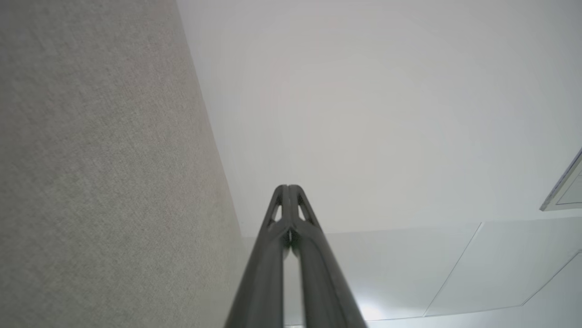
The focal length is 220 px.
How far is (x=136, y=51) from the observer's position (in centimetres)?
21.5

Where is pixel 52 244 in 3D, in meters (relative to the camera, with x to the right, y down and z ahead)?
(-0.146, 0.054, 0.131)

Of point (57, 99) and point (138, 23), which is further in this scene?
point (138, 23)

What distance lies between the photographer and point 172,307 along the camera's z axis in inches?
9.49

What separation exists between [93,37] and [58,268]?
166 mm

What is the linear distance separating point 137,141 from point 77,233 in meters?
0.090

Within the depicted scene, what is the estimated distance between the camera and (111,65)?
0.184 metres

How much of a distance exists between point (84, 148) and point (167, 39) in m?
0.183

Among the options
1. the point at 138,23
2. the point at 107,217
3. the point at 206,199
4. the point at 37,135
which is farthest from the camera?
the point at 206,199

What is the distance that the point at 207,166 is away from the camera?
36.1 cm

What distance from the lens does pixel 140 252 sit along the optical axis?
20.1cm

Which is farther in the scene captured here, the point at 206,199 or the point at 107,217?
the point at 206,199

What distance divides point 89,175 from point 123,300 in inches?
4.28

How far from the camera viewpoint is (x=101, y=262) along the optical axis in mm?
163

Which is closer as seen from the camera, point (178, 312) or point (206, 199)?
point (178, 312)

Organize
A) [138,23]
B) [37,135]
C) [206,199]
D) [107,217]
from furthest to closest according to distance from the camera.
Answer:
1. [206,199]
2. [138,23]
3. [107,217]
4. [37,135]

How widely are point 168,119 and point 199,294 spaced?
0.234 meters

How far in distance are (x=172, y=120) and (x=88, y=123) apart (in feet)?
0.364

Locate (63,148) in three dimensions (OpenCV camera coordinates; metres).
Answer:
(-0.147, -0.006, 0.141)

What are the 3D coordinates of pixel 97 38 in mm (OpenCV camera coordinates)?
(-151, -93, 171)

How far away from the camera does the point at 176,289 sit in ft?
0.820

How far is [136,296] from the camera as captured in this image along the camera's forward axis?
19.4cm

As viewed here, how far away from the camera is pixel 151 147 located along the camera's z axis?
0.743ft
